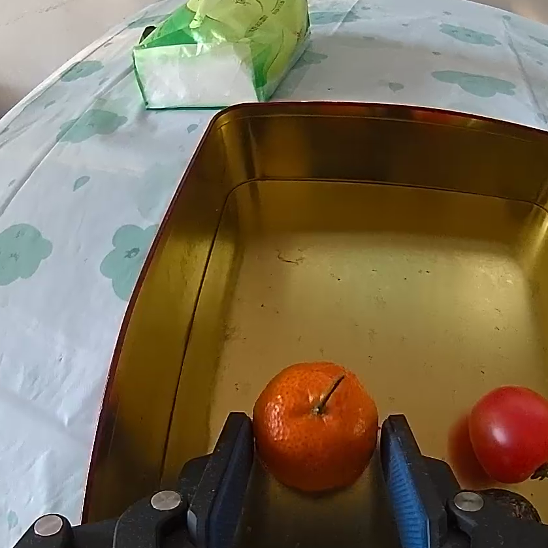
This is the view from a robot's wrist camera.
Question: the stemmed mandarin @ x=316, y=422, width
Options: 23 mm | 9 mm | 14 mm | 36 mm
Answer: 36 mm

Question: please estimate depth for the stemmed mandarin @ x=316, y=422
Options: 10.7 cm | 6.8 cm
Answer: 10.7 cm

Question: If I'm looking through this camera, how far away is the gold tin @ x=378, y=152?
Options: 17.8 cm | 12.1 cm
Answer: 17.8 cm

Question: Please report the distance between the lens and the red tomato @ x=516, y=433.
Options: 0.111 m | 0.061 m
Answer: 0.111 m

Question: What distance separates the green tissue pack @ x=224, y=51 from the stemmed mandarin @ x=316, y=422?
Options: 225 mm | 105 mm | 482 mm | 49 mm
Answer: 225 mm

